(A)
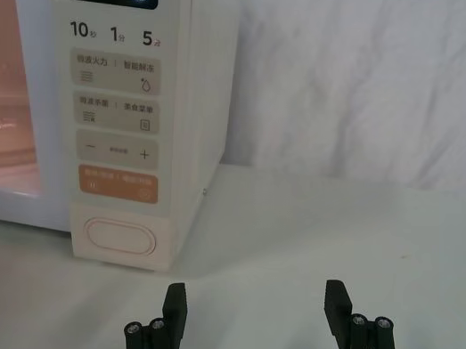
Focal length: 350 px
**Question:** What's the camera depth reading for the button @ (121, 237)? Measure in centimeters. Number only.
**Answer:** 27

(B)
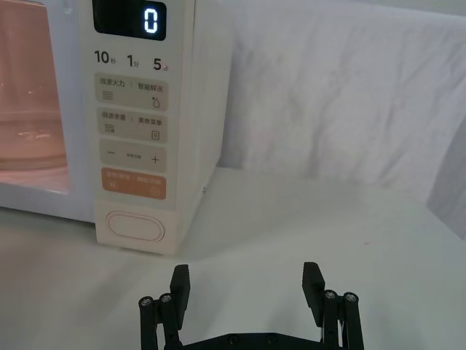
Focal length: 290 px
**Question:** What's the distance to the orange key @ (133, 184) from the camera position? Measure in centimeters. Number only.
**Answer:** 25

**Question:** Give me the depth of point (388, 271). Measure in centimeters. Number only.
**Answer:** 32

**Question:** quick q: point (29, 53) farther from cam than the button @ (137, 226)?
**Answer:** Yes

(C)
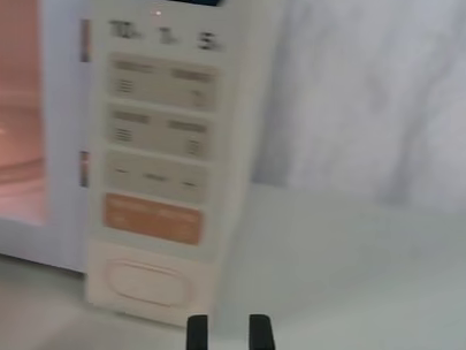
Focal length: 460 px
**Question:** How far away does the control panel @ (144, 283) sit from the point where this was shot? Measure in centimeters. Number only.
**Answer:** 28

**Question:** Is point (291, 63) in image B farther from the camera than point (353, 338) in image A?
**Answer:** Yes

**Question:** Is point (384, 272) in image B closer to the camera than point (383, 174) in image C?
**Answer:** Yes

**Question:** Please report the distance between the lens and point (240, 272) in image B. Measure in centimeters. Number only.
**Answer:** 29

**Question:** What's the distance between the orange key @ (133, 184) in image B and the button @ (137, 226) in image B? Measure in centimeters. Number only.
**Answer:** 4

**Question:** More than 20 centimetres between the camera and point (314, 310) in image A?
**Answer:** Yes

